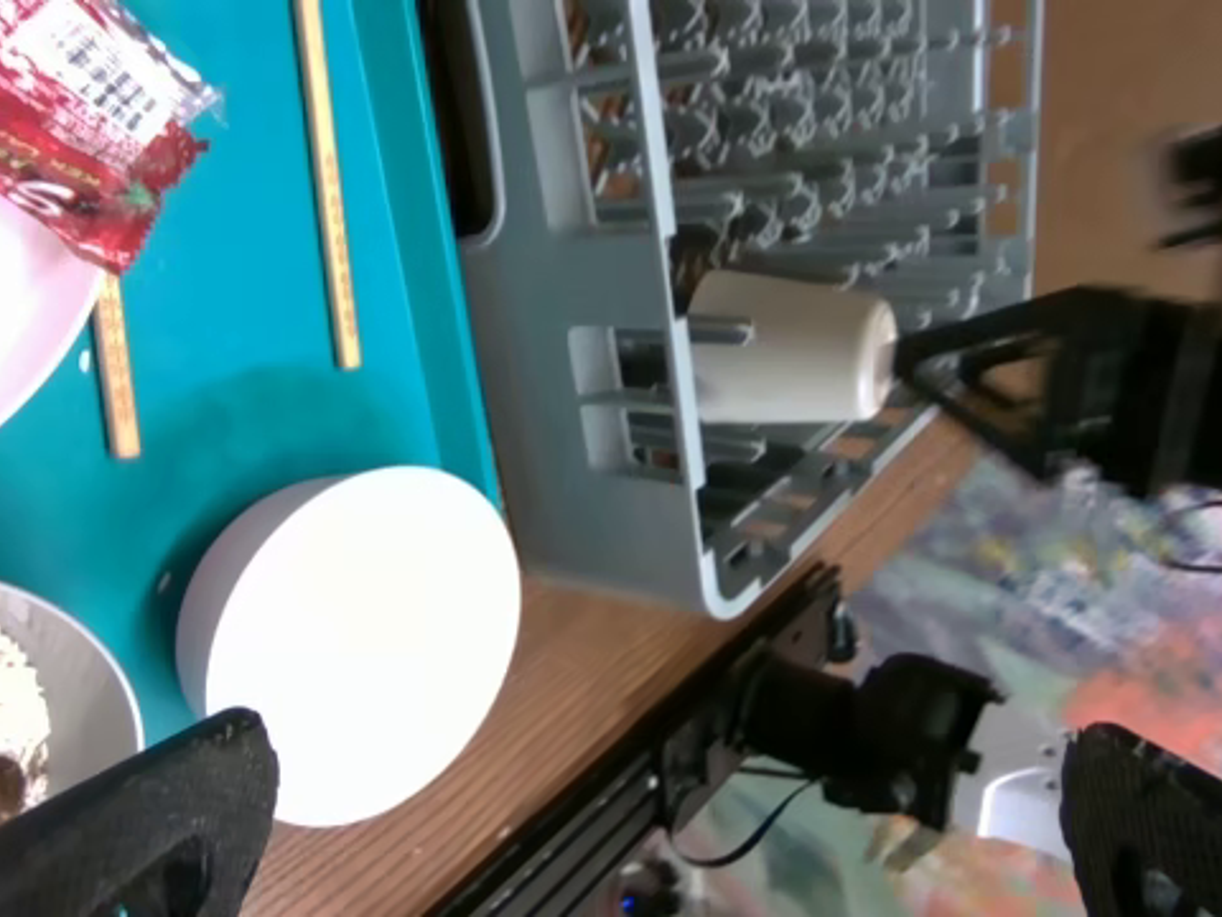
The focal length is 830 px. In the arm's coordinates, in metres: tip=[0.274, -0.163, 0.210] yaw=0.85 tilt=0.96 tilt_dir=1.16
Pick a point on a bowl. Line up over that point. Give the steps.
Bowl: pixel (355, 587)
Where the gripper would land: (17, 480)
Gap right in the picture ~ 0.093 m
Gap up in the picture ~ -0.054 m
Picture right, in the arm's axes = (cos(yaw), sin(yaw)) = (cos(0.85), sin(0.85)) = (0.660, 0.751)
Picture up, in the arm's axes = (-sin(yaw), cos(yaw)) = (-0.751, 0.660)
Move = gap right * picture right + gap up * picture up = 0.093 * (0.660, 0.751) + (-0.054) * (-0.751, 0.660) = (0.102, 0.034) m
New position = tip + move = (0.274, -0.163) + (0.102, 0.034) = (0.376, -0.129) m
Length of the move = sqrt(0.102**2 + 0.034**2) = 0.108 m
Lined up before moving (within 0.02 m)? 0.108 >= 0.02, so no
